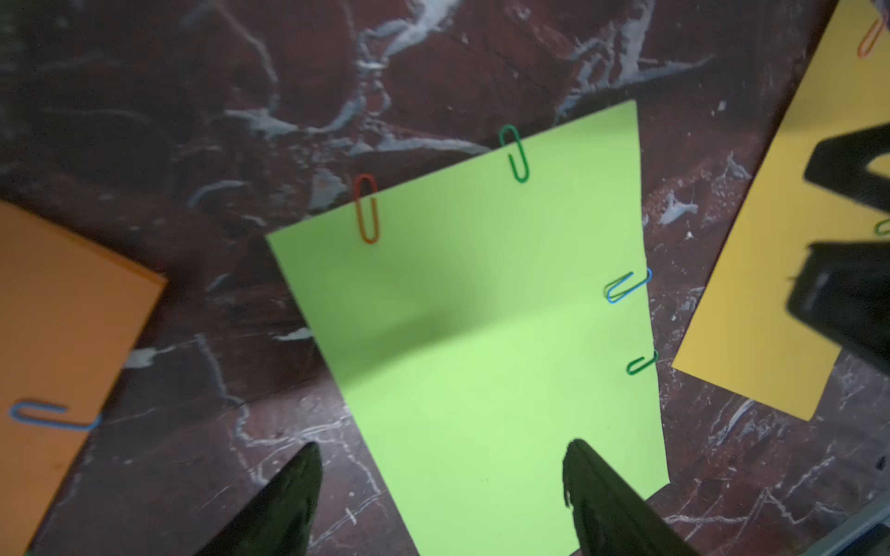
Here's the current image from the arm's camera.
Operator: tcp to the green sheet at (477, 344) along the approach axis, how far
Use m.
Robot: about 0.047 m
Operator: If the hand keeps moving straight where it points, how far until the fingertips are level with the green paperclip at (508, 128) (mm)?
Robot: about 72 mm
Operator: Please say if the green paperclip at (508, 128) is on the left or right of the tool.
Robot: right
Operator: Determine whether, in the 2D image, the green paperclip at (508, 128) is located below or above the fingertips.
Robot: above
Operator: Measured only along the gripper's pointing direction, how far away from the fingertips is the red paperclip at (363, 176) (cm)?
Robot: about 5.2 cm
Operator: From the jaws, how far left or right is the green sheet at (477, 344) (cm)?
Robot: 1.5 cm to the right
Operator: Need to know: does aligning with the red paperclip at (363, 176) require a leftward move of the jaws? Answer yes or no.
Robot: yes
